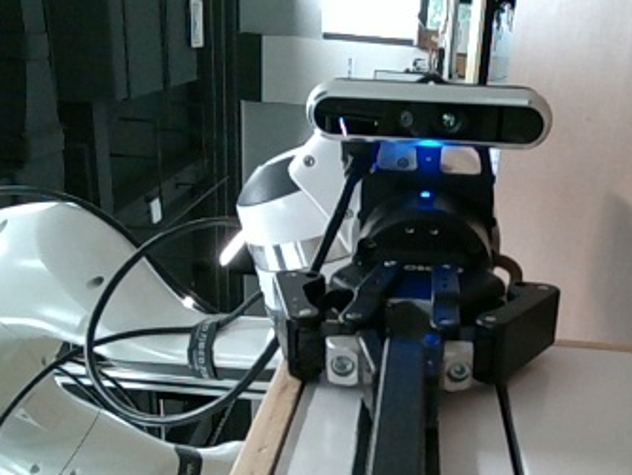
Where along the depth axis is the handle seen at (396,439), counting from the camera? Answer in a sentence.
In camera coordinates, the handle seen at (396,439) has a depth of 187 millimetres.
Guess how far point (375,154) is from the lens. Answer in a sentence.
In this image, the depth of point (375,154) is roughly 337 millimetres.
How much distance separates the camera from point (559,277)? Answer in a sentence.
The distance from the camera to point (559,277) comes out to 701 millimetres.
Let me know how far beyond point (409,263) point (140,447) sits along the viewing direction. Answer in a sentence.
Relative to the camera, point (140,447) is deeper than point (409,263) by 463 millimetres.
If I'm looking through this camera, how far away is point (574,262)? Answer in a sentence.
Point (574,262) lies at roughly 648 millimetres from the camera.
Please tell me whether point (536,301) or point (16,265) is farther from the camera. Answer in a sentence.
Out of point (536,301) and point (16,265), the one further from the camera is point (16,265).
